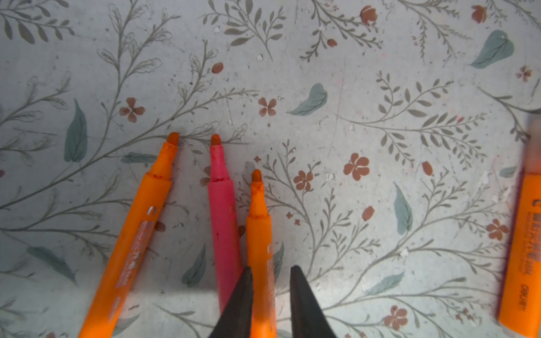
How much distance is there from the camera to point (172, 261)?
116mm

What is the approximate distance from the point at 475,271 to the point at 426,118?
3.97 inches

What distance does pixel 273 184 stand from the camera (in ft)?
0.394

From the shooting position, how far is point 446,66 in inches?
4.98

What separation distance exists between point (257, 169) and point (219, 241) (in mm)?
44

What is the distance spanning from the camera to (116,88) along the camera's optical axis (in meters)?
0.115

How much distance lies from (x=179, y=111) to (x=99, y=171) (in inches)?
2.30

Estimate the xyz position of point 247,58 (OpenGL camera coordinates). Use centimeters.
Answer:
(-1.5, 6.5, -12.0)

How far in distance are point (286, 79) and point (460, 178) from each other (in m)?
0.130

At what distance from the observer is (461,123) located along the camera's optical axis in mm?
126

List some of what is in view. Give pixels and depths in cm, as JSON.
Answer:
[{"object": "pink-red pen", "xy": [224, 222], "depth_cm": 10.7}, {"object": "orange pen", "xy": [138, 233], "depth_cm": 10.4}]

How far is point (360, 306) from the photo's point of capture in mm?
122

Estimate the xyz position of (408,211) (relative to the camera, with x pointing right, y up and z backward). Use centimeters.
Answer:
(9.0, -2.6, -12.4)

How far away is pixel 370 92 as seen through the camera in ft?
0.405

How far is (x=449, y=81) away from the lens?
12.6 cm
